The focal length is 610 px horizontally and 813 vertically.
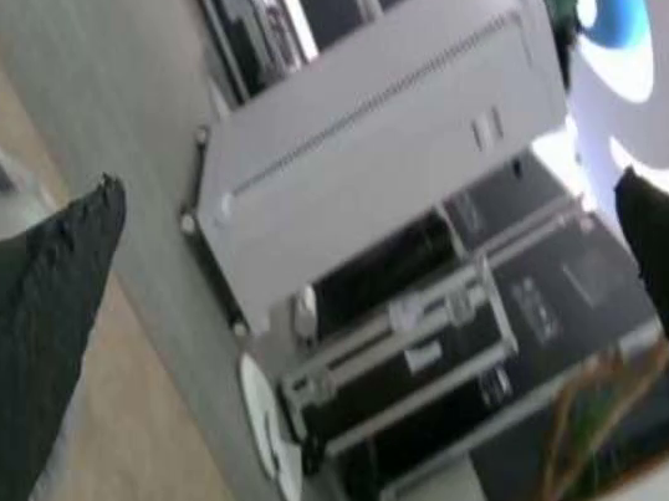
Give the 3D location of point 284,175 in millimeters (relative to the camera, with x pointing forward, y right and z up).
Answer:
(1565, -131, 146)

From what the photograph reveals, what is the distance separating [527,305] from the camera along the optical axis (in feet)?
8.311

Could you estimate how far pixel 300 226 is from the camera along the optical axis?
5.334 ft

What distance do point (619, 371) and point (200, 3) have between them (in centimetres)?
215.5

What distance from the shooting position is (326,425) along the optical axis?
1.913 metres

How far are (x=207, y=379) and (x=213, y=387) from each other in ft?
0.094

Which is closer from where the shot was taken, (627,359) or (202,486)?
(202,486)

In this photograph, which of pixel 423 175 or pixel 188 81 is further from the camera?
pixel 188 81

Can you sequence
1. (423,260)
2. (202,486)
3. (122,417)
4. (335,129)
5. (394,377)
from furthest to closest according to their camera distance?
(423,260), (394,377), (335,129), (202,486), (122,417)

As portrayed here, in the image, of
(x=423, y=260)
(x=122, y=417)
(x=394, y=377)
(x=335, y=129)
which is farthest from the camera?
(x=423, y=260)

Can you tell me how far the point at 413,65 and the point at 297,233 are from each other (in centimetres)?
45.5

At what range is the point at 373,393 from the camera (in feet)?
6.268

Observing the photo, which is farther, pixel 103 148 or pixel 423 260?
pixel 423 260

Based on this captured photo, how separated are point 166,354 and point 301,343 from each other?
1.194 metres

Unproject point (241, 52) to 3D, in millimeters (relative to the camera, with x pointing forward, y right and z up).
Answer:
(2940, -456, 732)

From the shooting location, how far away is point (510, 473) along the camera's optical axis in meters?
2.215

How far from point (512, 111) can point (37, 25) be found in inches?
44.96

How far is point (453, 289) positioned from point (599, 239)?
3.362 feet

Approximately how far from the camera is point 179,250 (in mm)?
1532

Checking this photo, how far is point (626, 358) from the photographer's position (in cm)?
214.2

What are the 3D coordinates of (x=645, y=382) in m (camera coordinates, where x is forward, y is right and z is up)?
(2.078, 1.052, -0.332)

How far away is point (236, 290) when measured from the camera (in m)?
1.647

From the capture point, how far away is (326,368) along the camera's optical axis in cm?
190.6
